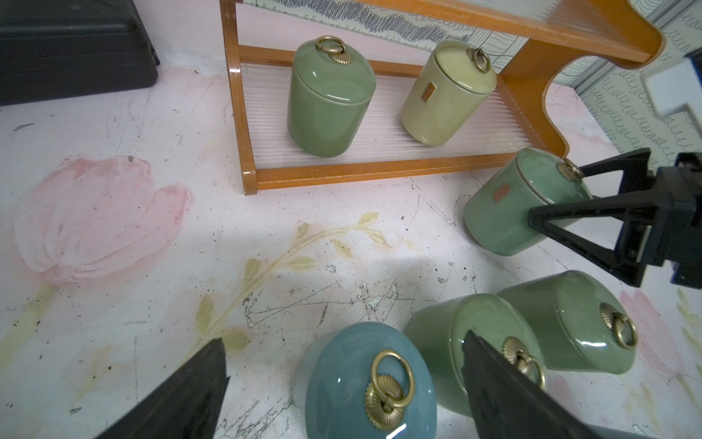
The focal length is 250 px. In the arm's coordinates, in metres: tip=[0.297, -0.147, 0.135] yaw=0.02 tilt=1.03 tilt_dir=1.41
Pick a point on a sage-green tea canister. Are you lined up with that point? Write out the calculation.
Sage-green tea canister: at (332, 83)
Where the gripper would land if it went straight down: (322, 357)
Gap right in the picture ≈ -0.006 m, ignoring height (the point only appears right of the landing spot because of the viewpoint)
Gap up in the picture ≈ 0.182 m
Picture right, in the arm's axes = (cos(yaw), sin(yaw)) = (cos(0.02), sin(0.02)) = (1.000, 0.020)
Picture up, in the arm's axes = (-sin(yaw), cos(yaw)) = (-0.020, 1.000)
Move = gap right × picture right + gap up × picture up = -0.006 × (1.000, 0.020) + 0.182 × (-0.020, 1.000) = (-0.010, 0.182) m
Target = tip + move = (0.297, -0.147) + (-0.010, 0.182) = (0.287, 0.035) m
Distance to move = √((-0.010)² + 0.182²) = 0.182 m
Lined up (within 0.02 m)? 0.182 ≥ 0.02, so no
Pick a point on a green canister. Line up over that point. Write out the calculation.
Green canister: at (581, 323)
Where the gripper would land if it went straight down: (322, 357)
Gap right in the picture ≈ 0.201 m
Gap up in the picture ≈ 0.023 m
Picture right, in the arm's axes = (cos(yaw), sin(yaw)) = (cos(0.02), sin(0.02)) = (1.000, 0.020)
Picture up, in the arm's axes = (-sin(yaw), cos(yaw)) = (-0.020, 1.000)
Move = gap right × picture right + gap up × picture up = 0.201 × (1.000, 0.020) + 0.023 × (-0.020, 1.000) = (0.201, 0.027) m
Target = tip + move = (0.297, -0.147) + (0.201, 0.027) = (0.498, -0.120) m
Distance to move = √(0.201² + 0.027²) = 0.203 m
Lined up before the move (within 0.02 m)? 0.203 ≥ 0.02, so no
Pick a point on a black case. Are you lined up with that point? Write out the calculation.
Black case: at (76, 48)
Where the gripper would land if it went straight down: (322, 357)
Gap right in the picture ≈ -0.213 m
Gap up in the picture ≈ 0.207 m
Picture right, in the arm's axes = (cos(yaw), sin(yaw)) = (cos(0.02), sin(0.02)) = (1.000, 0.020)
Picture up, in the arm's axes = (-sin(yaw), cos(yaw)) = (-0.020, 1.000)
Move = gap right × picture right + gap up × picture up = -0.213 × (1.000, 0.020) + 0.207 × (-0.020, 1.000) = (-0.217, 0.203) m
Target = tip + move = (0.297, -0.147) + (-0.217, 0.203) = (0.080, 0.056) m
Distance to move = √((-0.217)² + 0.203²) = 0.297 m
Lined up (within 0.02 m)? 0.297 ≥ 0.02, so no
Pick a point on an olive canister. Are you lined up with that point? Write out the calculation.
Olive canister: at (457, 79)
Where the gripper would land if it went straight down: (322, 357)
Gap right in the picture ≈ 0.123 m
Gap up in the picture ≈ 0.236 m
Picture right, in the arm's axes = (cos(yaw), sin(yaw)) = (cos(0.02), sin(0.02)) = (1.000, 0.020)
Picture up, in the arm's axes = (-sin(yaw), cos(yaw)) = (-0.020, 1.000)
Move = gap right × picture right + gap up × picture up = 0.123 × (1.000, 0.020) + 0.236 × (-0.020, 1.000) = (0.118, 0.238) m
Target = tip + move = (0.297, -0.147) + (0.118, 0.238) = (0.415, 0.091) m
Distance to move = √(0.118² + 0.238²) = 0.266 m
Lined up (within 0.02 m)? 0.266 ≥ 0.02, so no
